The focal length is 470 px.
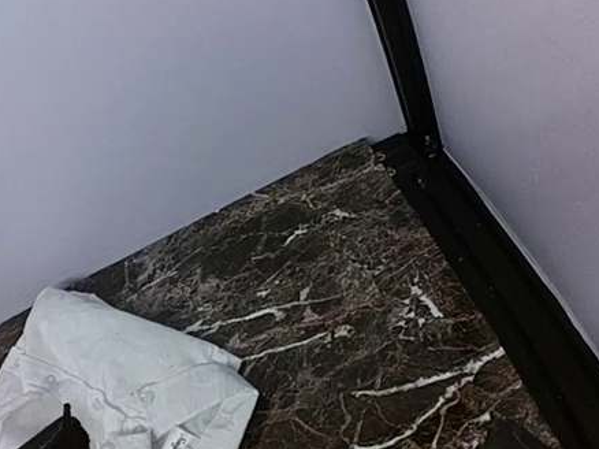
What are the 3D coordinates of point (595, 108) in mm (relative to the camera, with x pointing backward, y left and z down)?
(-195, -146, -56)

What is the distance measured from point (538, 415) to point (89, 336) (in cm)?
40.1

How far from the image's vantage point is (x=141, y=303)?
48.5 cm

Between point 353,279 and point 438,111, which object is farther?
point 438,111

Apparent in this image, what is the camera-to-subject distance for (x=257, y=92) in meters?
0.460

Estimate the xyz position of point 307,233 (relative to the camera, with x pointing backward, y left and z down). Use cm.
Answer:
(-46.3, -0.7, 0.9)

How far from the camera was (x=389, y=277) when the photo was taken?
0.394m

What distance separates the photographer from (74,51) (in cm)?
38.5

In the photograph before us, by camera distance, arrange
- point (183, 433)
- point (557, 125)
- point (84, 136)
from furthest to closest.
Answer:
point (84, 136) → point (183, 433) → point (557, 125)

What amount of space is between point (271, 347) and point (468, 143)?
10.00 inches

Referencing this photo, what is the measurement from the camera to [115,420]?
363mm

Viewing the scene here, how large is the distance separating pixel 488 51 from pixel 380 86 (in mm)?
217

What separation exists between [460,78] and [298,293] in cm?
23.3

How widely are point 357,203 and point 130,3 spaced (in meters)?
0.290

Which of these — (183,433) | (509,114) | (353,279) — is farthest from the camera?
(353,279)

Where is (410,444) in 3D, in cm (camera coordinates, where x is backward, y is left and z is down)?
(-29.6, -7.8, 15.3)

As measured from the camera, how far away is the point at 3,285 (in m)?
0.529

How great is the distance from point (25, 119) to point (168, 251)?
217 millimetres

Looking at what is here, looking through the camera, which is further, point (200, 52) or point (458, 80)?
point (200, 52)

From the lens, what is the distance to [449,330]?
0.341m

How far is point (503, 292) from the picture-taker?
0.346 meters

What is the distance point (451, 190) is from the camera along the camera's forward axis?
0.442 m
